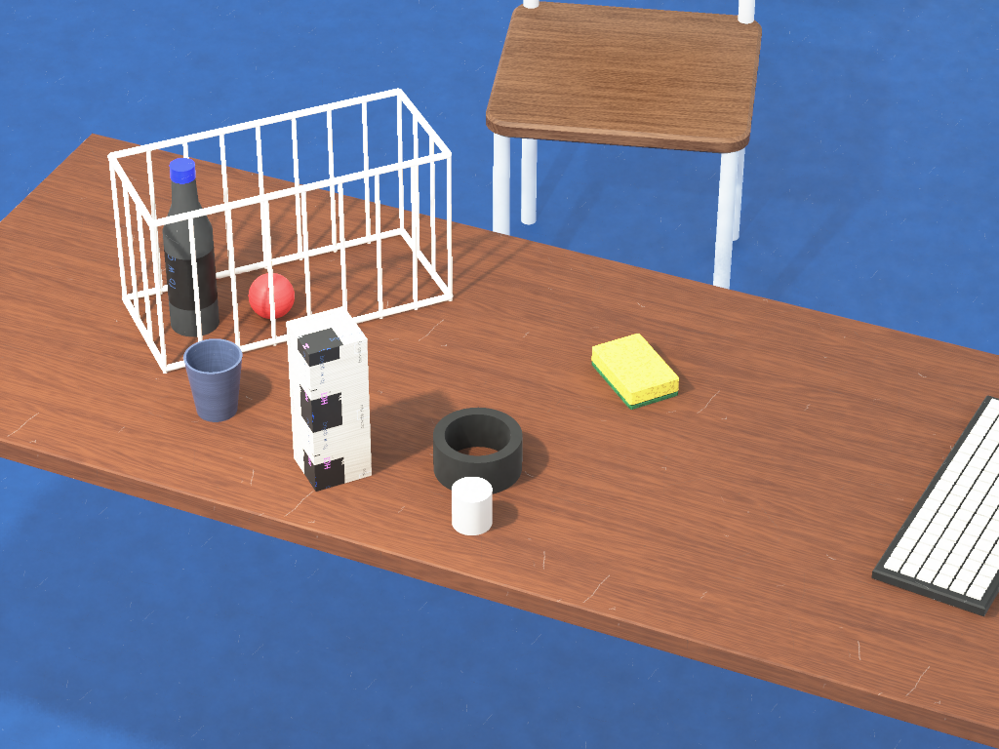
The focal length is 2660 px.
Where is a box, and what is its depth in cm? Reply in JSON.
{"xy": [330, 398], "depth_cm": 296.0}
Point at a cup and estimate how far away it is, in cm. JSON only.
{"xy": [214, 377], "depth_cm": 308.1}
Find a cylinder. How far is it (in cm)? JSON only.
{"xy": [471, 505], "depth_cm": 294.5}
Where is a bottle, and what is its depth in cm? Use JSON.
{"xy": [182, 256], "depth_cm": 319.4}
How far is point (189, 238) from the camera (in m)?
3.18
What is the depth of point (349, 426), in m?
3.00
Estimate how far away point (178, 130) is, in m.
5.24
